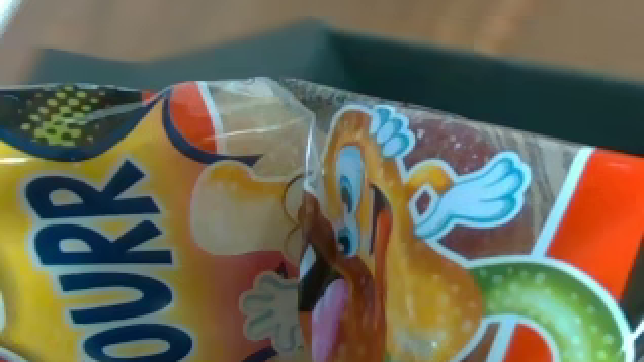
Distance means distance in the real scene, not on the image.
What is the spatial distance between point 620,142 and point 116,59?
1.031 ft

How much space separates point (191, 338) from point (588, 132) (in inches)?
8.03

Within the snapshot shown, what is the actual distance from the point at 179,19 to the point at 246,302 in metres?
0.336

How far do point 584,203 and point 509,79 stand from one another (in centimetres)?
22.0

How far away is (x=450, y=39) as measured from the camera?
36.9 centimetres

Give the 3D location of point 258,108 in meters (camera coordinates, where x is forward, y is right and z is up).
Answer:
(0.134, -0.012, 0.014)

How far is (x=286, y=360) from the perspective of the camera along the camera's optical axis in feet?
0.465

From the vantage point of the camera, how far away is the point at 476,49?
1.185ft

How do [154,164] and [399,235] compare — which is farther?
[154,164]

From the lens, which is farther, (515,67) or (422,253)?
(515,67)

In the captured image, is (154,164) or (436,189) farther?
(154,164)

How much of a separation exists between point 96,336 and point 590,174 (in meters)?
0.115

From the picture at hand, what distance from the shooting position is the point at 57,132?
134mm

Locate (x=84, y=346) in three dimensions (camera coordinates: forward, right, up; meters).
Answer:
(0.143, -0.049, -0.035)

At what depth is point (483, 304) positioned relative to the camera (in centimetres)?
6.0

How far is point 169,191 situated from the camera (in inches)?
5.28

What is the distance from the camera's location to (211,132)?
0.432 ft

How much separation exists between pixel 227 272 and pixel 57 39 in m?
0.382

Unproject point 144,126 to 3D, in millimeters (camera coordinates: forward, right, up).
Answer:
(132, -33, 10)

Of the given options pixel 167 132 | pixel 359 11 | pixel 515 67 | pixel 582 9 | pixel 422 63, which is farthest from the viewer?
pixel 359 11

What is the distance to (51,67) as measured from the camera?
460mm

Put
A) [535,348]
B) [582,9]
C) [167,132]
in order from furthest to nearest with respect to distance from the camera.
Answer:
[582,9], [167,132], [535,348]

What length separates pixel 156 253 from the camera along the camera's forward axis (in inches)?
5.42
